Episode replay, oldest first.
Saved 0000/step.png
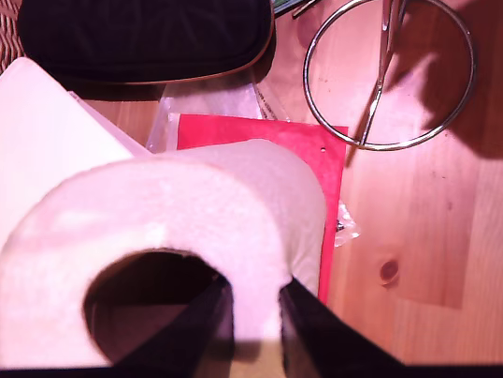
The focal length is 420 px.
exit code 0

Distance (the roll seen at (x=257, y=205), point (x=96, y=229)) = 4.6 cm
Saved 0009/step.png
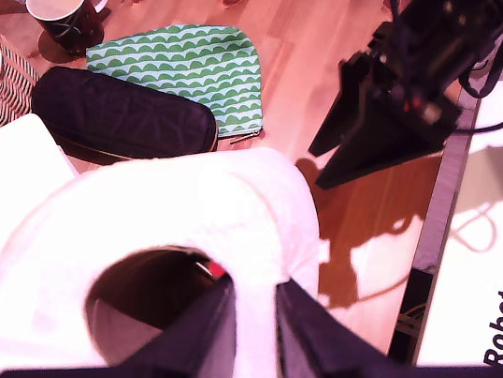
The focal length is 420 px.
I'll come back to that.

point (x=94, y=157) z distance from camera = 55.2 cm
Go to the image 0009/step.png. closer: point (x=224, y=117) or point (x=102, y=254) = point (x=102, y=254)
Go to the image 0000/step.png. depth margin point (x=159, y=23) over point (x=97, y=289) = 23.3 cm
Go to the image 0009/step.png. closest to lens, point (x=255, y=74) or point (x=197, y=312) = point (x=197, y=312)
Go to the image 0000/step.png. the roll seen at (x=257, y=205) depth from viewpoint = 11.6 cm
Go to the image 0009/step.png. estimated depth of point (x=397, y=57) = 27.8 cm
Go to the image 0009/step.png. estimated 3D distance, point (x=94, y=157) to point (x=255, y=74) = 24.0 cm
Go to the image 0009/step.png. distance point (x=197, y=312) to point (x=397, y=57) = 23.6 cm
